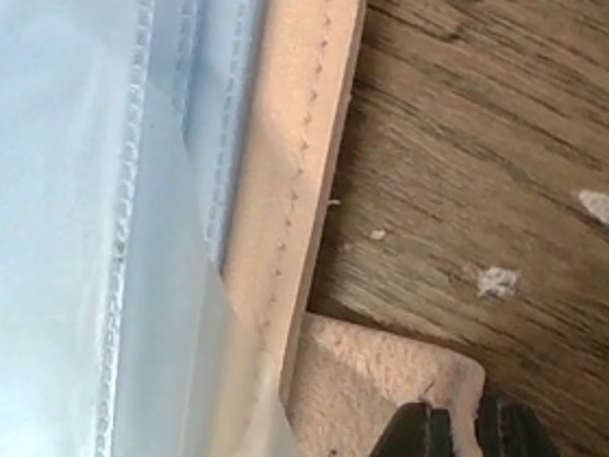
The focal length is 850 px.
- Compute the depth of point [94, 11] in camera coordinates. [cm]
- 9.7 cm.
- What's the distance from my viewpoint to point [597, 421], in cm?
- 9.5 cm.
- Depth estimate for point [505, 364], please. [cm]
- 9.8 cm.
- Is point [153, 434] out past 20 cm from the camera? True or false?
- False.
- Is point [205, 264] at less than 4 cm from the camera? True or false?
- False.
